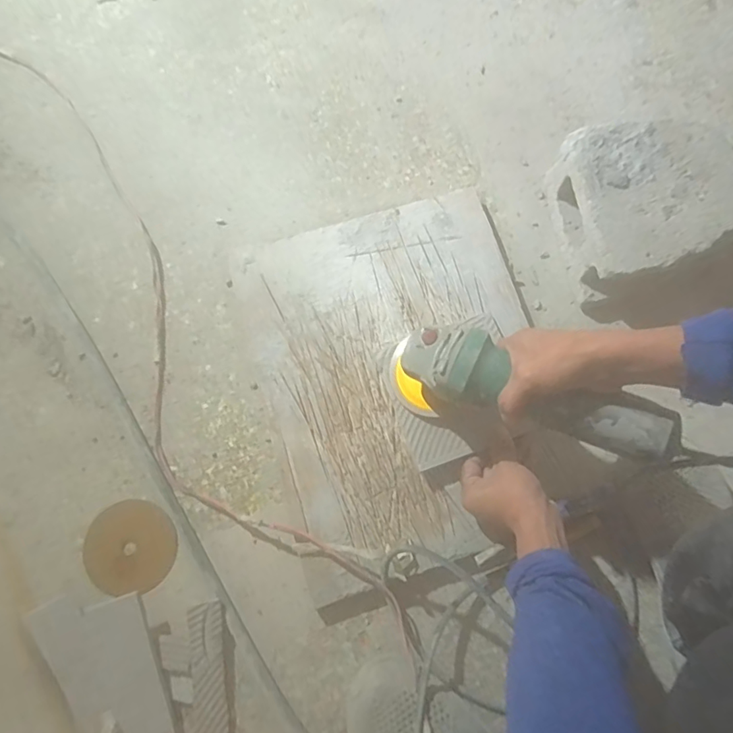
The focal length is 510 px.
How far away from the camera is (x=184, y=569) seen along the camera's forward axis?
1.849ft

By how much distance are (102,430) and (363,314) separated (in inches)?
13.60

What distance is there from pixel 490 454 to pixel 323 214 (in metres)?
0.38

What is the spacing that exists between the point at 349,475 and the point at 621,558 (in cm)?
31.6

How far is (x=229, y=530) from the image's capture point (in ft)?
1.90

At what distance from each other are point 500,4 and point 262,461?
75.8 centimetres

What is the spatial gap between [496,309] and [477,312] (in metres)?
0.02

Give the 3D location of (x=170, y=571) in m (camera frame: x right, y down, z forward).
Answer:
(-0.219, 0.228, 0.565)

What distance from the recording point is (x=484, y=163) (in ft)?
2.29

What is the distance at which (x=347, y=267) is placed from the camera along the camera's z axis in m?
0.64

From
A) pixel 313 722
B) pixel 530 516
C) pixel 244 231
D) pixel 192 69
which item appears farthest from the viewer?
pixel 192 69

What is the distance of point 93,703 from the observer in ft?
1.67

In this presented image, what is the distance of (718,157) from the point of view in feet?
1.94

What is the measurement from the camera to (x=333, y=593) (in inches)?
21.25

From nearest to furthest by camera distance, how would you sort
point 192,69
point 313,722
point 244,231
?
point 313,722
point 244,231
point 192,69

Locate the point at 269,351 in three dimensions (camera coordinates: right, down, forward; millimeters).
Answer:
(-117, -19, 609)

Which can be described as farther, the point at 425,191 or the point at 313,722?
the point at 425,191

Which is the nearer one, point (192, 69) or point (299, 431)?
point (299, 431)

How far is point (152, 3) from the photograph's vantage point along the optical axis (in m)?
0.78

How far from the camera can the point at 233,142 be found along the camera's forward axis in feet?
2.33

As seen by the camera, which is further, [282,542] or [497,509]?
[282,542]

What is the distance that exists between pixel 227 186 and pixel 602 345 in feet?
1.73

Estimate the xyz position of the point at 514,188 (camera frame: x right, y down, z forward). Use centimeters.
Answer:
(20.1, -24.3, 68.9)
